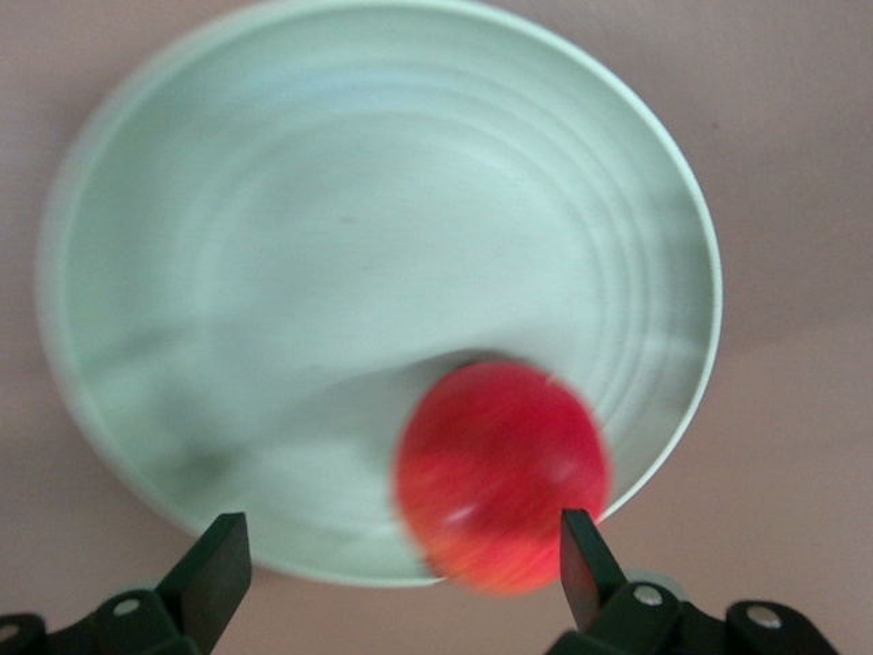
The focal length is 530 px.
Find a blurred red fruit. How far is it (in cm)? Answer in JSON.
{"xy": [499, 474], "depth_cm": 16.5}
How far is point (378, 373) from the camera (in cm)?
21.3
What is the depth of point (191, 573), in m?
0.12
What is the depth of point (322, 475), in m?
0.23
